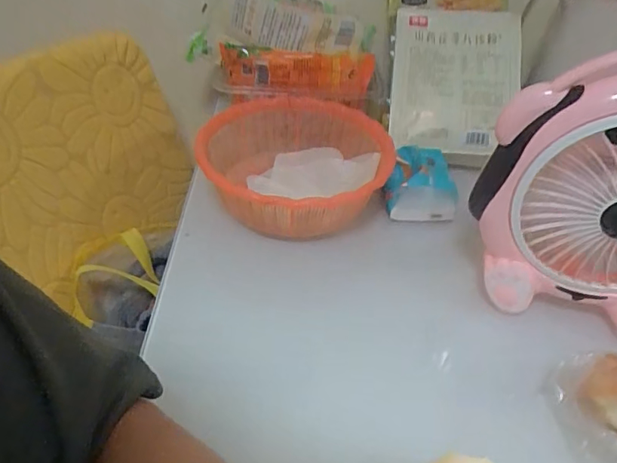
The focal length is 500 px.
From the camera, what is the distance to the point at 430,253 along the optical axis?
0.668 m

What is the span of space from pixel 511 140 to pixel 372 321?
314mm

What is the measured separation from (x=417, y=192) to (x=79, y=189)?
18.87 inches

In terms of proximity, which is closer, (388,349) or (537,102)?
(537,102)

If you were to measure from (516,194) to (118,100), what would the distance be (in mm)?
574

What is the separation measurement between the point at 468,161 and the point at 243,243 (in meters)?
0.361

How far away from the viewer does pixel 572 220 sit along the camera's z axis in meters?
0.481

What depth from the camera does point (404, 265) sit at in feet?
2.214

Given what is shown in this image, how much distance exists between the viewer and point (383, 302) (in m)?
0.685

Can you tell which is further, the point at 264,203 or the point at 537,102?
the point at 264,203

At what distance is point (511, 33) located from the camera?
0.742 m

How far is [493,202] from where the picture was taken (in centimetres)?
50.7

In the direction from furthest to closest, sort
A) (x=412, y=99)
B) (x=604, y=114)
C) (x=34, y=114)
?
(x=412, y=99)
(x=34, y=114)
(x=604, y=114)

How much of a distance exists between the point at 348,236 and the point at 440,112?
231 millimetres

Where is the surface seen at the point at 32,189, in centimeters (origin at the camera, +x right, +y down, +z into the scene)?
(-36.1, -5.5, 66.2)

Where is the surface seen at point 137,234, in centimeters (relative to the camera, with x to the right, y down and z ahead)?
(-26.0, 0.5, 76.8)

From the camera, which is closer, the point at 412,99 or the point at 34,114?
the point at 34,114

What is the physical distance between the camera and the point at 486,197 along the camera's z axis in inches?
20.02

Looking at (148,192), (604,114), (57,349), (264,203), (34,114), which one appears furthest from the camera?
(148,192)

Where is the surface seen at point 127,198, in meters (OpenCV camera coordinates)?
(-0.284, -0.051, 0.792)

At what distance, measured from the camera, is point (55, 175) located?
2.271 ft

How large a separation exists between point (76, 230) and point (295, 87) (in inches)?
14.97

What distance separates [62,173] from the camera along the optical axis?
0.704 meters
